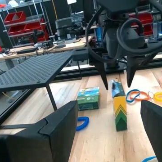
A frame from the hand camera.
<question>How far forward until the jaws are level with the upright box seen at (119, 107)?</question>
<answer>7.3in</answer>
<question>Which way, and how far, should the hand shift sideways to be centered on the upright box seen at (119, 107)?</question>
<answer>1.5in to the right</answer>
